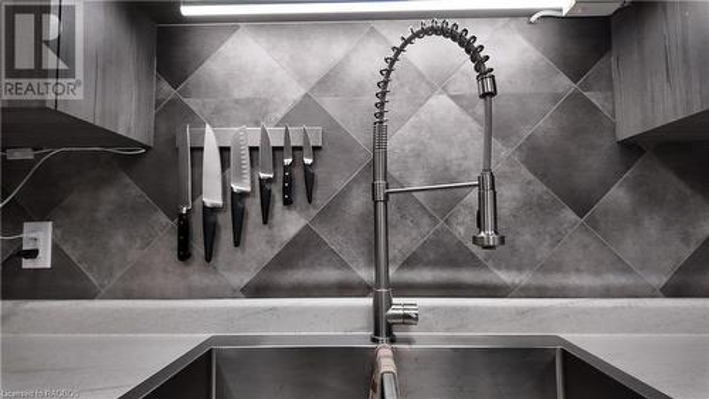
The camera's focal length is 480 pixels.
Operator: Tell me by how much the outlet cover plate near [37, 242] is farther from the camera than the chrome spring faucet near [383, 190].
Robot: 0.168 m.
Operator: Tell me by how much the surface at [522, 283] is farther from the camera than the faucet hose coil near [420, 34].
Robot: 0.184 m.
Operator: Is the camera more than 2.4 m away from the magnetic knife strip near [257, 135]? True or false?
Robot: False.
